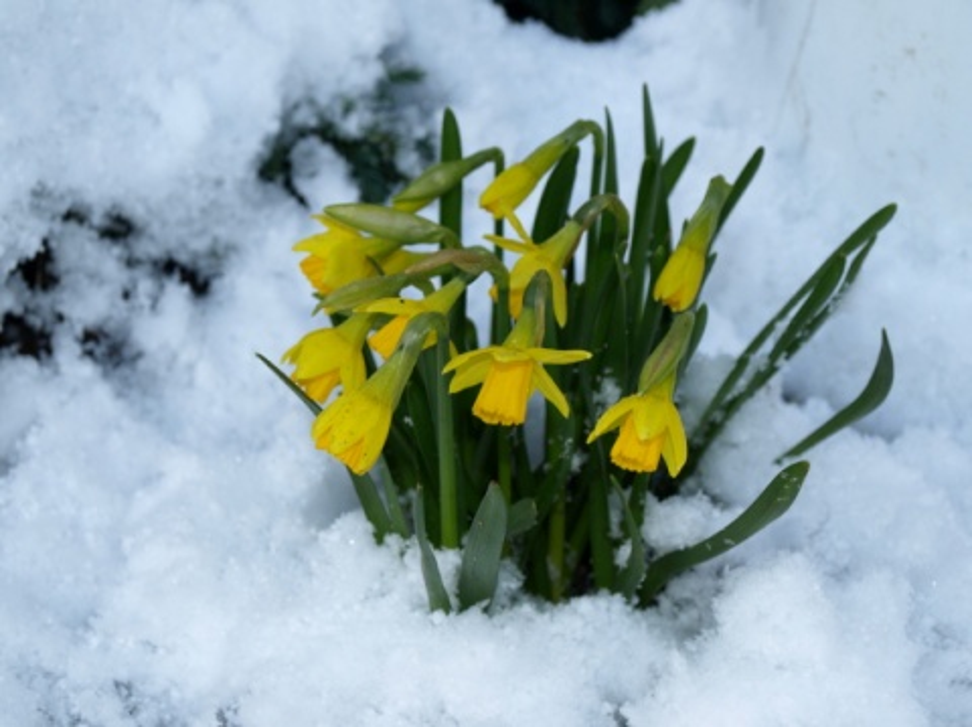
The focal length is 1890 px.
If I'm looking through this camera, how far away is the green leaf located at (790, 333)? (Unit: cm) 78.2cm.
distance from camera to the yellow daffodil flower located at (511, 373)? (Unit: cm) 67.6cm.
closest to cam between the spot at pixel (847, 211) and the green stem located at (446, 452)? The green stem located at (446, 452).
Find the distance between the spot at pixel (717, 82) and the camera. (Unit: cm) 101.9cm.
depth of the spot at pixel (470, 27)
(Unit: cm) 104.7cm.
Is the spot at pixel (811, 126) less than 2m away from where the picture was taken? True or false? True.
